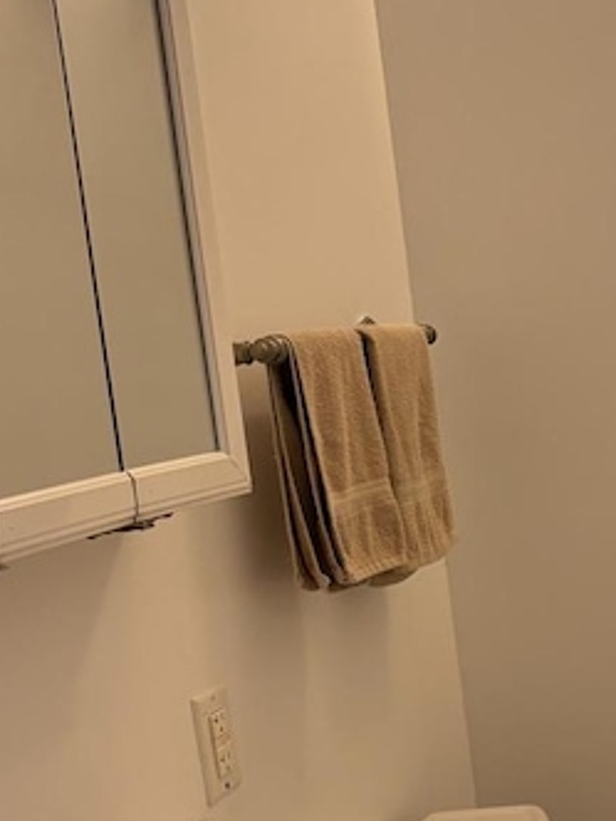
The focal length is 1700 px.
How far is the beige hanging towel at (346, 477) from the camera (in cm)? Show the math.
Opposite edges: (312, 333), (354, 588)
True size ≈ 30.6 cm
Size in the image = sqrt((354 - 312)^2 + (588 - 333)^2) = 258 px
Distance = focal length * true size / size in the image = 1700 * 30.6 / 258 = 201.6 cm
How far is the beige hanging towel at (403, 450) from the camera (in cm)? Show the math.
Opposite edges: (399, 325), (414, 573)
True size ≈ 32.5 cm
Size in the image = sqrt((414 - 399)^2 + (573 - 325)^2) = 248 px
Distance = focal length * true size / size in the image = 1700 * 32.5 / 248 = 222.8 cm
